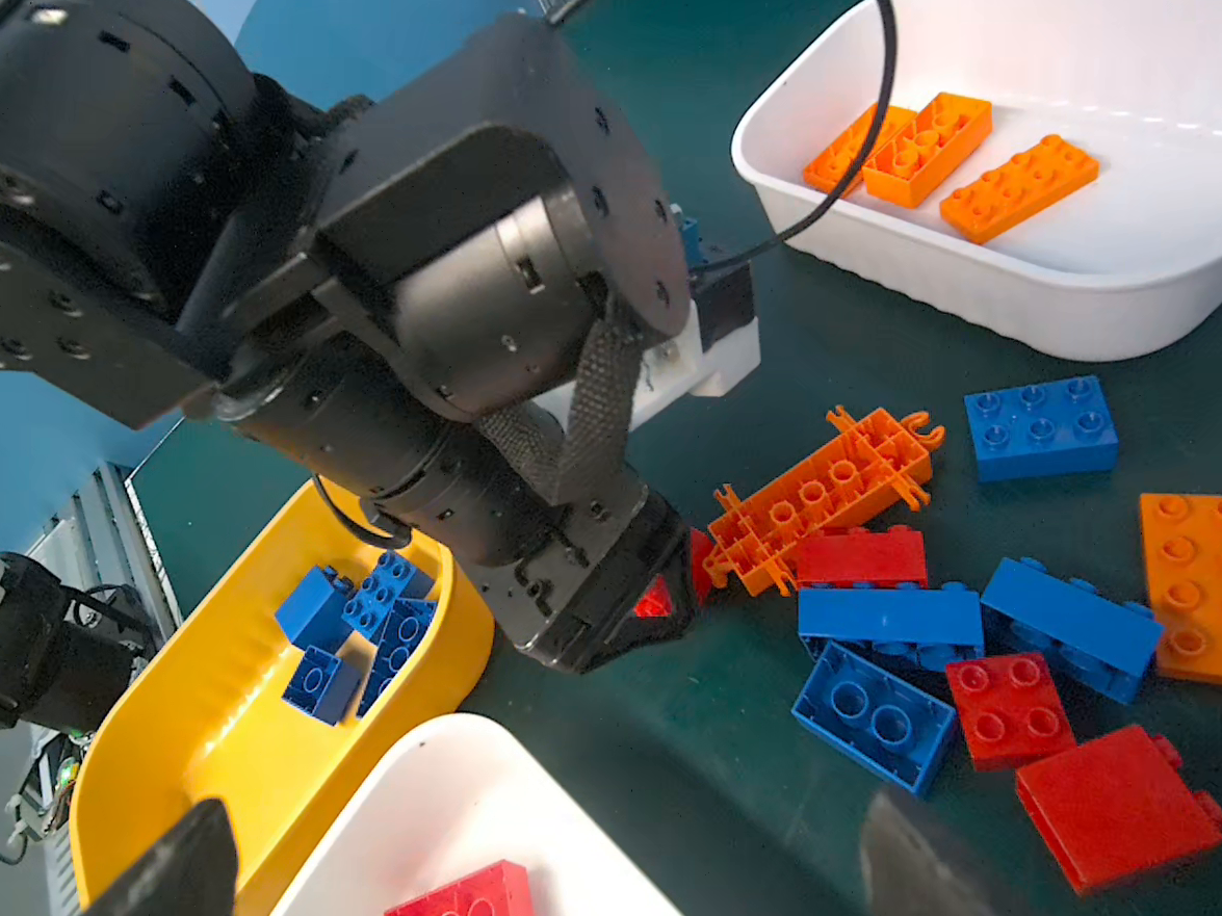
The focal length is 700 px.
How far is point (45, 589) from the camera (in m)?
0.451
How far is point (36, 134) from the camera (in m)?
0.126
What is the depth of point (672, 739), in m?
0.314
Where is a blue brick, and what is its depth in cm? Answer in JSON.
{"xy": [1044, 432], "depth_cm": 28.9}
